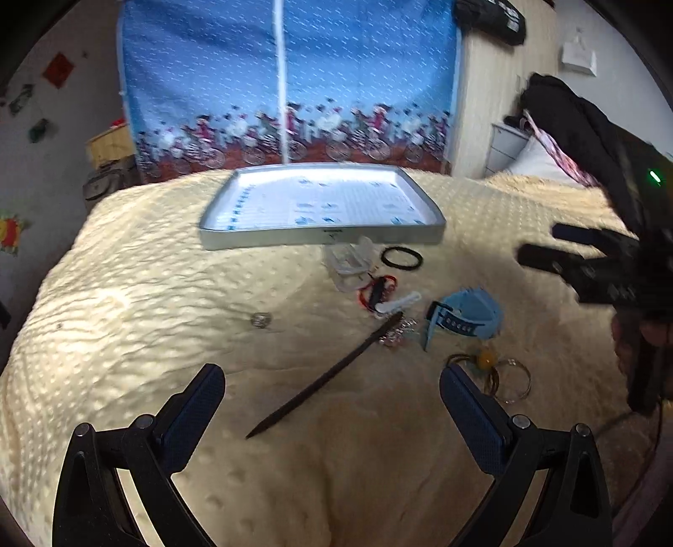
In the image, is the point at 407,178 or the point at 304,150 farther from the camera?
the point at 304,150

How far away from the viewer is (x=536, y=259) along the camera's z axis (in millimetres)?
136

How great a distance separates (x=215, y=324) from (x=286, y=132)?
3.203 feet

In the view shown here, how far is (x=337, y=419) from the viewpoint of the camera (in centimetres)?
15.3

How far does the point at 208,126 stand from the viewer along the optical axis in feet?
2.76

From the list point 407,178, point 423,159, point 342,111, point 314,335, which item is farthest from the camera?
point 423,159

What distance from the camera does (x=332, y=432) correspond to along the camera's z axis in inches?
5.79

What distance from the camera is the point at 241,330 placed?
9.29 inches

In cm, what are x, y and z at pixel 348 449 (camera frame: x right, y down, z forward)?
(1.0, 9.9, 14.3)

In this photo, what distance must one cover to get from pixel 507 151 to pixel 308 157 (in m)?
0.99

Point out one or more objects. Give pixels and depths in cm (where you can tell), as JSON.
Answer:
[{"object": "tray", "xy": [324, 238], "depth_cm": 33.1}, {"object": "blanket", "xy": [126, 295], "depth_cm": 23.4}, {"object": "small ring", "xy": [261, 321]}, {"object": "dark stick", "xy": [325, 376], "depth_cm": 17.3}]

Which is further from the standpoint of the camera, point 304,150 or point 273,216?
point 304,150

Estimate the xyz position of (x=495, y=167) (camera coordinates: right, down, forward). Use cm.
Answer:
(86.1, -66.5, 104.8)

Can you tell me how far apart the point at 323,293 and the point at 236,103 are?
3.283 ft

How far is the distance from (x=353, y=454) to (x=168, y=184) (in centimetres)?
64.9

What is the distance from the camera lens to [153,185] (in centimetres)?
51.6

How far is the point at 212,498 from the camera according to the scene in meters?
0.10

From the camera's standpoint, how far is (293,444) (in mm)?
135
